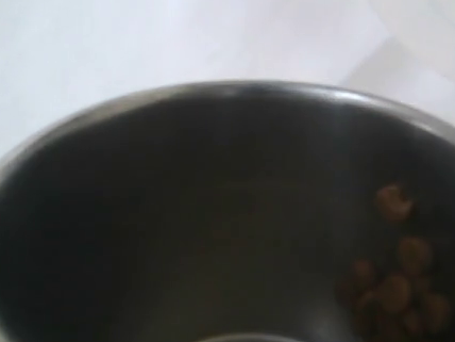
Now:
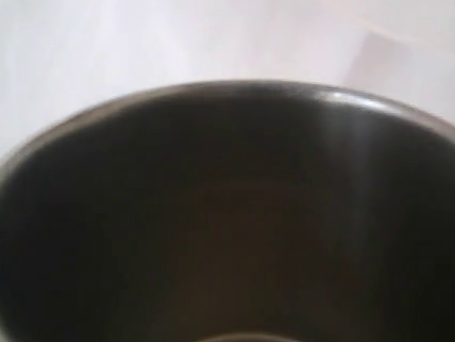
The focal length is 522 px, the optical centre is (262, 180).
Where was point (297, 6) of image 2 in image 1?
[301, 6]
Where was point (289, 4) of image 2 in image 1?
[295, 1]
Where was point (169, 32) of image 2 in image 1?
out of view
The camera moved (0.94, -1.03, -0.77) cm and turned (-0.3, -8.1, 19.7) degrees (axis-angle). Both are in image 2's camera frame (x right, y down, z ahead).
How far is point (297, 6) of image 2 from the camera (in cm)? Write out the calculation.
Match in image 1: (301, 6)
Lens distortion: small
With the camera's turn undone = (301, 6) rotated by (0.3, 8.1, -19.7) degrees = (312, -15)
Disparity in y = -15 - 6 = -21 px
Pixels from centre = -15 - 180 = -195 px
Depth = (focal length * move down - pixels from centre * move ahead) / disparity = (522 * (-1.03) - (-195) * (-0.77)) / (-21) = (-537.66 - 150.15) / (-21) = -687.81 / (-21) = 32.8 cm
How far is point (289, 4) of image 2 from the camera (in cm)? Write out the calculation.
Match in image 1: (295, 1)
Lens distortion: small
With the camera's turn undone = (295, 1) rotated by (0.3, 8.1, -19.7) degrees = (305, -17)
Disparity in y = -17 - 4 = -21 px
Pixels from centre = -17 - 180 = -197 px
Depth = (focal length * move down - pixels from centre * move ahead) / disparity = (522 * (-1.03) - (-197) * (-0.77)) / (-21) = (-537.66 - 151.69) / (-21) = -689.35 / (-21) = 32.8 cm
